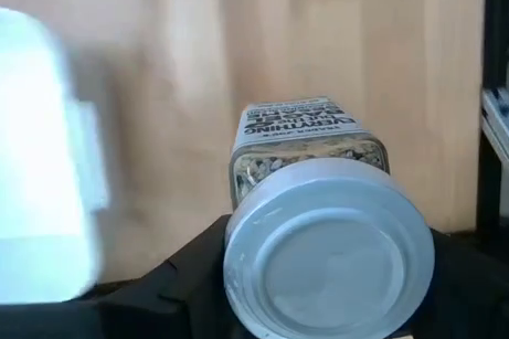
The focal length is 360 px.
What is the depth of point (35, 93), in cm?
22.4
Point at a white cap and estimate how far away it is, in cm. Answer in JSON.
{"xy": [328, 258], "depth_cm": 7.3}
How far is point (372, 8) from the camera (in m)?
0.238
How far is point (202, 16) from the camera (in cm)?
22.6
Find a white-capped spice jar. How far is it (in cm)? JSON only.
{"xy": [309, 150], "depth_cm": 9.0}
